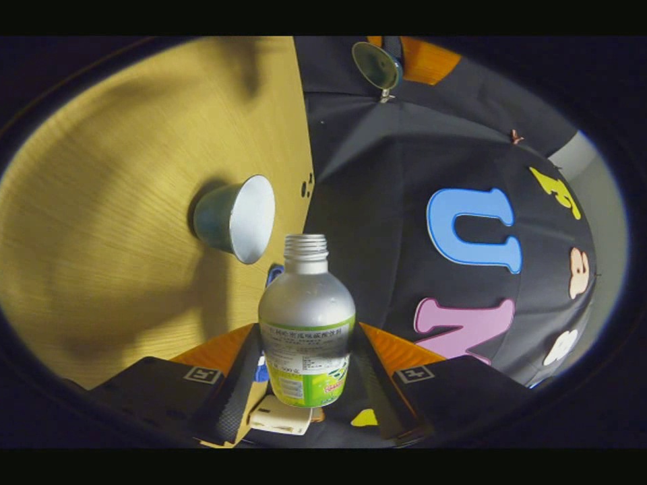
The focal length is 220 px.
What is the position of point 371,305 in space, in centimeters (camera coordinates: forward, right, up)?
(48.3, 11.7, -16.9)

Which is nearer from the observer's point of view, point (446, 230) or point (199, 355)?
point (199, 355)

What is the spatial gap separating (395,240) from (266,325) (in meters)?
0.48

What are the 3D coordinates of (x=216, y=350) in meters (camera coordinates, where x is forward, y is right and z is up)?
(0.091, -0.057, -0.066)

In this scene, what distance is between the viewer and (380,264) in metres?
0.52

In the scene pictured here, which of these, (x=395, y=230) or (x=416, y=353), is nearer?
(x=416, y=353)

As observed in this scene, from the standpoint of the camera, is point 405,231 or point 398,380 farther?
point 405,231

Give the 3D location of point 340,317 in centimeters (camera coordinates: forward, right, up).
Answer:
(11.3, 1.0, -4.7)

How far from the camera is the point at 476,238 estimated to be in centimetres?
46.8

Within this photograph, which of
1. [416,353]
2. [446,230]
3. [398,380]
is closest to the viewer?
[398,380]

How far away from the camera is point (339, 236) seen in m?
0.57

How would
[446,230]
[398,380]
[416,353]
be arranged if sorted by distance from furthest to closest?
[446,230] → [416,353] → [398,380]

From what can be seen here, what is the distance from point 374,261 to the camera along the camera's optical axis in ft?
1.72

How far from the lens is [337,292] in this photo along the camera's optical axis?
0.12 metres

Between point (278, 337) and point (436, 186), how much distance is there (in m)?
0.60

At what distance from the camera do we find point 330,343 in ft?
0.36

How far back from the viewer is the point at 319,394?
0.11 meters

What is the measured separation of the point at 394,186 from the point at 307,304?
0.53m

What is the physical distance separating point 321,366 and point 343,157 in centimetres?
58.2

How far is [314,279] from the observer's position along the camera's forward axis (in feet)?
0.39

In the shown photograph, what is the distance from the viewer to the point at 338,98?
43.1 cm

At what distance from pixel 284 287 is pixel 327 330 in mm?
36

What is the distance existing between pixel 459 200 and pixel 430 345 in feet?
1.42
